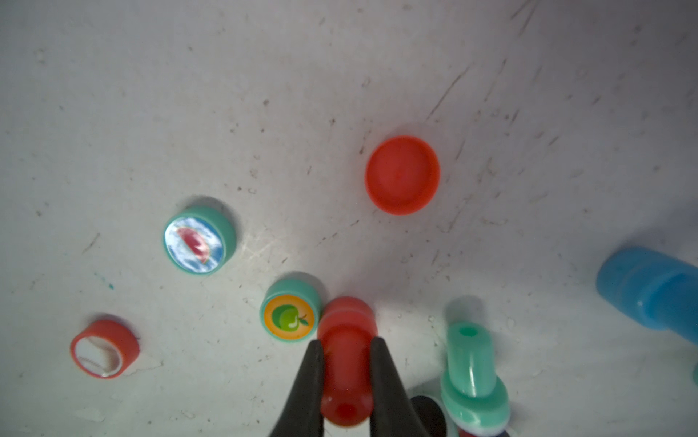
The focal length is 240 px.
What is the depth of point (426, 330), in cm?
11.5
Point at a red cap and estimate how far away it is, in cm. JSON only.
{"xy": [401, 174], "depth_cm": 9.1}
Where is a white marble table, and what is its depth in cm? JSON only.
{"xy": [340, 75], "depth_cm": 8.5}
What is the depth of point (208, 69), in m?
0.086
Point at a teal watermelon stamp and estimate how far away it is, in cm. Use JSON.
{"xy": [198, 240], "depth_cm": 9.6}
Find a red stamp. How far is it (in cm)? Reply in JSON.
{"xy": [345, 333], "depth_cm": 9.5}
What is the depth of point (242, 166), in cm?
9.5
